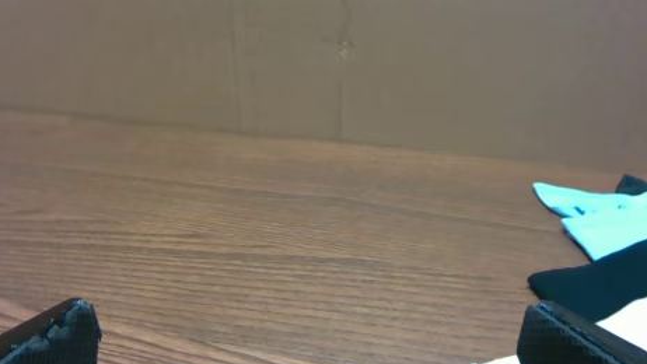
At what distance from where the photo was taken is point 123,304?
35.6 centimetres

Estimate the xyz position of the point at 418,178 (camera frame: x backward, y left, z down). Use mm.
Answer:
(-554, -114, -5)

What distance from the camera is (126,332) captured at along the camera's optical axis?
1.086ft

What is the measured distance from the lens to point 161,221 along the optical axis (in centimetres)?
45.9

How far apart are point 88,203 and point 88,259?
105 millimetres

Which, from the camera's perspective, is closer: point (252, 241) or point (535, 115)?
point (252, 241)

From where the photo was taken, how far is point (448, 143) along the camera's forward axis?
0.617m

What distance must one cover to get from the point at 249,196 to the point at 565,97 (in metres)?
0.401

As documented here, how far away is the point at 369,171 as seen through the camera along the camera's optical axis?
0.567 meters

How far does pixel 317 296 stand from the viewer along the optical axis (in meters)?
0.371

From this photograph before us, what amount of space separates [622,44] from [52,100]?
0.804m

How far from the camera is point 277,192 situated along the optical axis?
516 mm

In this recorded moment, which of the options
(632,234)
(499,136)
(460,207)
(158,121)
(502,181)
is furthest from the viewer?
(158,121)

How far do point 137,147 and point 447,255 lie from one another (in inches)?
17.04

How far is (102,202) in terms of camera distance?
48.8 centimetres

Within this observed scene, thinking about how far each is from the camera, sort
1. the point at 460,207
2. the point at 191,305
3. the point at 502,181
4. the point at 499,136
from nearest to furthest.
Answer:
1. the point at 191,305
2. the point at 460,207
3. the point at 502,181
4. the point at 499,136

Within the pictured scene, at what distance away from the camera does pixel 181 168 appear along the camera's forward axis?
564mm

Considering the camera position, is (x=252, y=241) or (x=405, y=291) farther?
(x=252, y=241)

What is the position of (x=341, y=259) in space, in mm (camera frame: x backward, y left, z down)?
(-413, -15, 69)

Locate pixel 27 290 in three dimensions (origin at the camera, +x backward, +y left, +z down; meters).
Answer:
(-0.365, 0.242, 0.089)

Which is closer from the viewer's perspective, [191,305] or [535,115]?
[191,305]

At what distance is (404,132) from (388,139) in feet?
0.076

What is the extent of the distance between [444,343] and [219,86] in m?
0.464
